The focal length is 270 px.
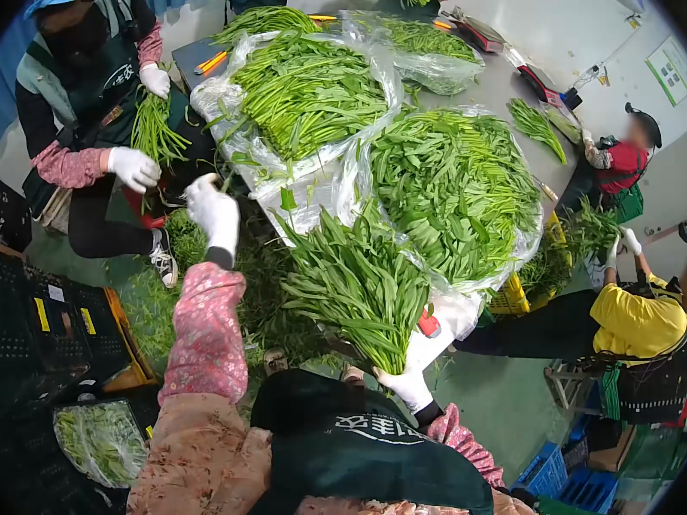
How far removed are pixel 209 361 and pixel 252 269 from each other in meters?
0.763

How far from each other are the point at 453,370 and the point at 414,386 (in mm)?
1128

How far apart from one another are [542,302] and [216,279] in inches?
49.31

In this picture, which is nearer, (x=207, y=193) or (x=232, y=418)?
(x=232, y=418)

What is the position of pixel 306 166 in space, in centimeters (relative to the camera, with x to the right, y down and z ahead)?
(-7.9, -19.8, 54.4)

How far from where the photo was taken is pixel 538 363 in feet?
4.785

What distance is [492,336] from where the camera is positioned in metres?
1.041

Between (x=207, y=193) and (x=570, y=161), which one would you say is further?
(x=570, y=161)

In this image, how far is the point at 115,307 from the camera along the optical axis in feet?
2.898

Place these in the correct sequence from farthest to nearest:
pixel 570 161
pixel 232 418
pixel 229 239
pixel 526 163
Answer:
pixel 570 161 → pixel 526 163 → pixel 229 239 → pixel 232 418

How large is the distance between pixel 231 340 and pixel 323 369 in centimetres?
95.8

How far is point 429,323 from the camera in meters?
0.517

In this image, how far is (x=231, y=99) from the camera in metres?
0.559

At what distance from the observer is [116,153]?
39.3cm

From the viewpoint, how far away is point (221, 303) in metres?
0.323

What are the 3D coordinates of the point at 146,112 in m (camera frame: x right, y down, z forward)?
(-0.555, -0.411, 0.503)

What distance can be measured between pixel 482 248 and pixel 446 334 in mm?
213

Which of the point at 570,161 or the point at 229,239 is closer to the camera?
the point at 229,239

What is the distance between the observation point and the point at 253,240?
1021 millimetres

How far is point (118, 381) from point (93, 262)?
0.604m

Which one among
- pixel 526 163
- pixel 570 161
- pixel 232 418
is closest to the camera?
pixel 232 418

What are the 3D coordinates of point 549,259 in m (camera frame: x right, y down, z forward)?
(0.974, 0.008, 0.967)

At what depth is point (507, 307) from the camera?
3.253 ft
